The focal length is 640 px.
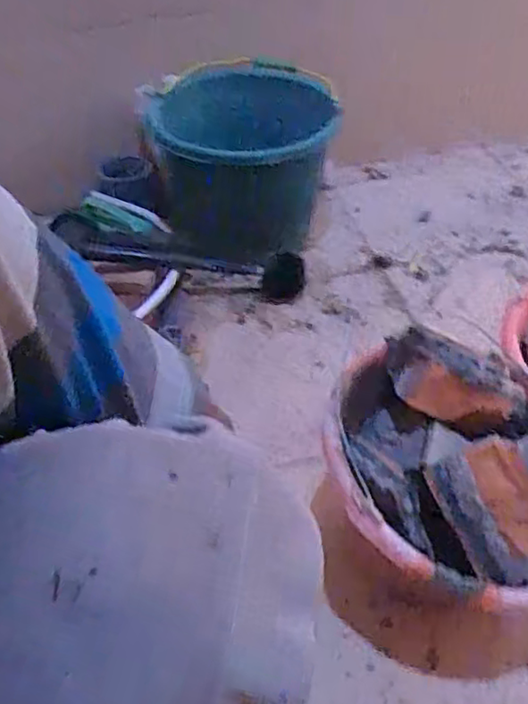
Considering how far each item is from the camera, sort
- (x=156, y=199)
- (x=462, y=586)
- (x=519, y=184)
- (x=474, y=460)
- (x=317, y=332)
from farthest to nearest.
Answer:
(x=519, y=184), (x=156, y=199), (x=317, y=332), (x=474, y=460), (x=462, y=586)

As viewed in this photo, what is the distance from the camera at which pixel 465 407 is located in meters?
0.556

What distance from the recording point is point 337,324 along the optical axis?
0.911 metres

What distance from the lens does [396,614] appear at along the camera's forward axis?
61.1 cm

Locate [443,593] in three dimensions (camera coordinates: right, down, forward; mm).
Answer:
(170, 229, 611)

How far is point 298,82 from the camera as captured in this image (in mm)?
973

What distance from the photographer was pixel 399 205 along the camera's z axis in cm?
111.7

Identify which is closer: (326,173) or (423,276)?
(423,276)

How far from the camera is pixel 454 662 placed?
22.98 inches

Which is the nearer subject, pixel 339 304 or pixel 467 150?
pixel 339 304

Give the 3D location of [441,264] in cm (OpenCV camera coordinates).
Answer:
(28.3, -13.9, 100.7)

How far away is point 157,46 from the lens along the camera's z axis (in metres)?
1.221

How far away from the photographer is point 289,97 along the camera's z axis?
3.220ft

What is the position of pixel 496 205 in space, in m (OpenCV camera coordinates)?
(0.406, -0.256, 1.102)

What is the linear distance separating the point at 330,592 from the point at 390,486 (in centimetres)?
14.5

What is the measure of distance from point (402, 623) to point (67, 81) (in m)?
0.904

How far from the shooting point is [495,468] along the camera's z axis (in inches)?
20.46

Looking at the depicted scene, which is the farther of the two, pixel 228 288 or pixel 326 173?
pixel 326 173

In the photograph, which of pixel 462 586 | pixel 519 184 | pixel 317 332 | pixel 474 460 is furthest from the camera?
pixel 519 184

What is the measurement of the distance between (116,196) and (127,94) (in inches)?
6.39

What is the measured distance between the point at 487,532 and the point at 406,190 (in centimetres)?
77.5

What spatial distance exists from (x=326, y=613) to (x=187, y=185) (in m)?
0.645

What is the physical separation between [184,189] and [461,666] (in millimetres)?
732
